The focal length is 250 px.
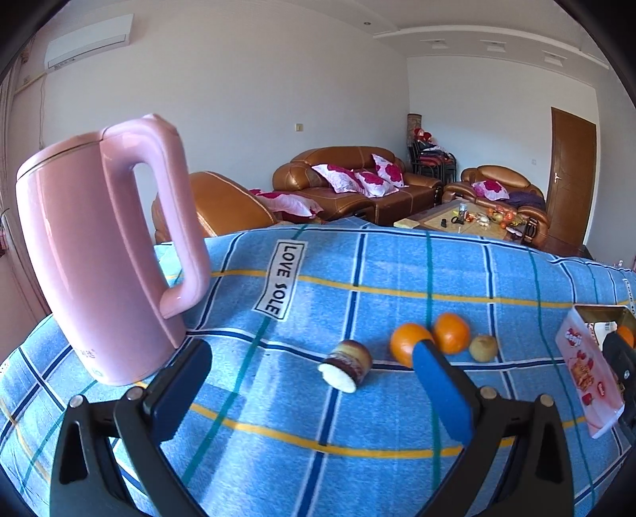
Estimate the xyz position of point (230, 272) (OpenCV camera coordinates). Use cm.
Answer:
(-9.3, 0.0, 27.3)

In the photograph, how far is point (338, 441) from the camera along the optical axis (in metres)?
0.132

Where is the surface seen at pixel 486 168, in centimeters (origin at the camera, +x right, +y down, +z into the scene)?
(259.1, -152.8, 266.1)

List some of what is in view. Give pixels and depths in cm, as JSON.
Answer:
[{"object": "green-brown fruit", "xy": [483, 348], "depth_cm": 16.6}]

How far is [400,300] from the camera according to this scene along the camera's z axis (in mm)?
230

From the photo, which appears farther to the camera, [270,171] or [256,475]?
[270,171]

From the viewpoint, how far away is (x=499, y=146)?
254.1 cm

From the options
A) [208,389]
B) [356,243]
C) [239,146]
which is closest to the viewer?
[208,389]

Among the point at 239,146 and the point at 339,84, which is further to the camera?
the point at 339,84

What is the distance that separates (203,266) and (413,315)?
19.4cm

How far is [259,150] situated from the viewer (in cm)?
209.8

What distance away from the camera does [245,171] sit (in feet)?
6.861

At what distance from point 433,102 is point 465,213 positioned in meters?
3.124

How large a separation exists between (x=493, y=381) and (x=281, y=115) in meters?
2.597

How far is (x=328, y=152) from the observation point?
2.402m

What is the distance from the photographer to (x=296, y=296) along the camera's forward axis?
9.52 inches

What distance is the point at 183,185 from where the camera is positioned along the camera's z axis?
5.74 inches

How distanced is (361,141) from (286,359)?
3357mm
